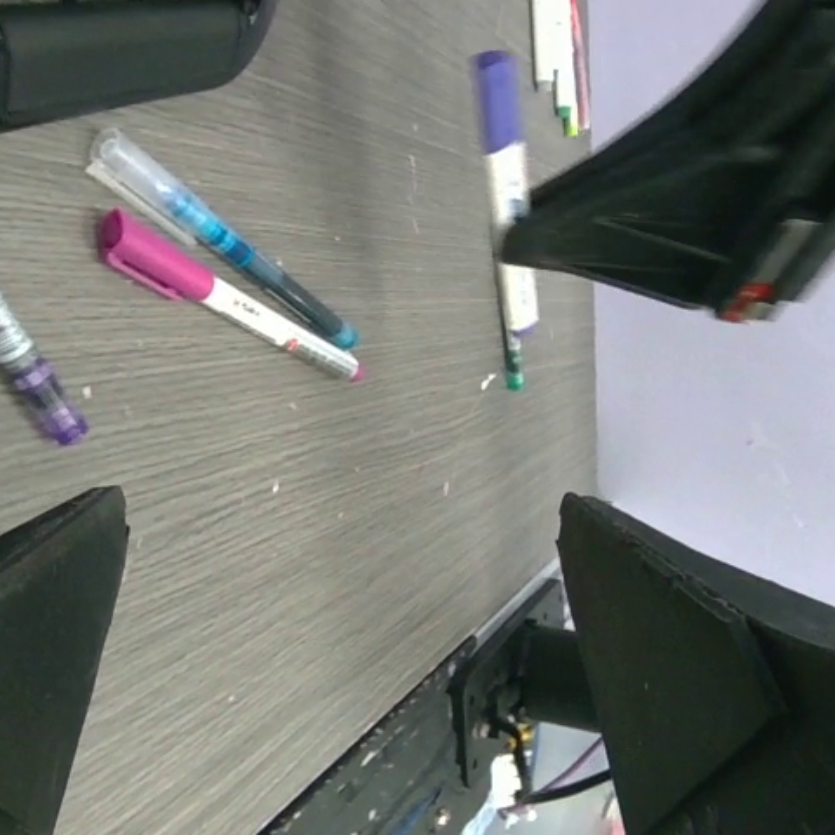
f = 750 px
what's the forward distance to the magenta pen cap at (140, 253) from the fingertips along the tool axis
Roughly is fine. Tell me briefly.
9 centimeters along the approach axis.

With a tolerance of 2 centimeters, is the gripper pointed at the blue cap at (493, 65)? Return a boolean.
False

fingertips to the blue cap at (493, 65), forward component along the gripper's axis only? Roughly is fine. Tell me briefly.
Close to 15 centimeters.

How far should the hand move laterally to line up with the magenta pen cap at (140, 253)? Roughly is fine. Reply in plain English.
For the magenta pen cap at (140, 253): 6 centimeters to the left.

